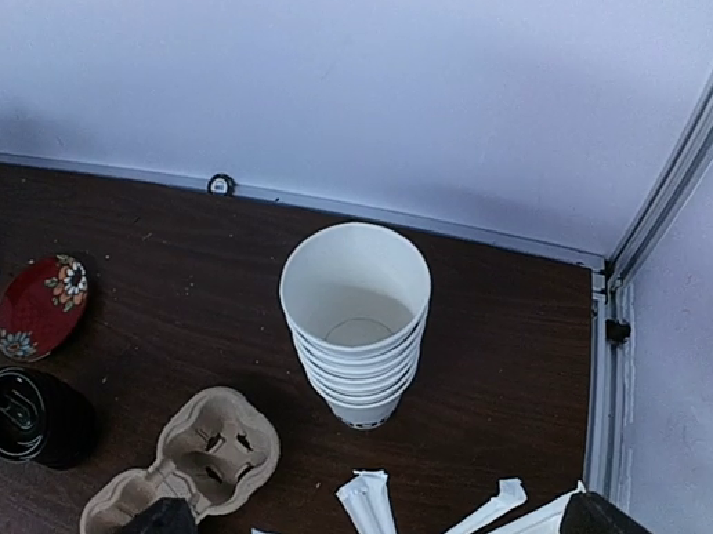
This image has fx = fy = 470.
Operator: which is deeper pixel 312,278 or pixel 14,335
Robot: pixel 14,335
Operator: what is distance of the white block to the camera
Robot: The camera can't see the white block from here.
Operator: How far does the brown pulp two-cup carrier lie from the point of view of this shot?
Robot: about 15.0 in
Operator: What depth does the camera see pixel 270,345 at?
Robot: about 19.1 in
